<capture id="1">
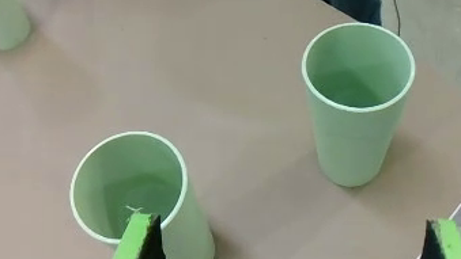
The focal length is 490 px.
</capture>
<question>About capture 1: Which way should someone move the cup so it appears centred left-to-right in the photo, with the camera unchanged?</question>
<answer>left</answer>
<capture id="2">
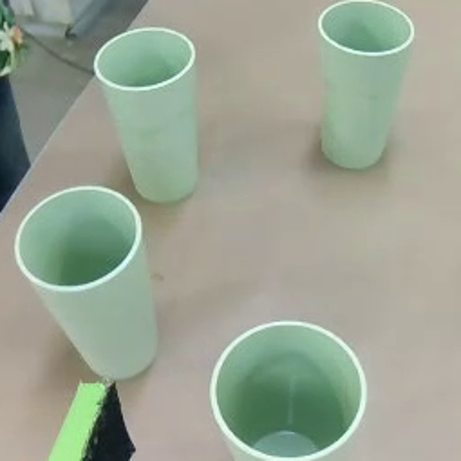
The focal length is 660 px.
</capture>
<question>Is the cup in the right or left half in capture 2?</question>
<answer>left</answer>
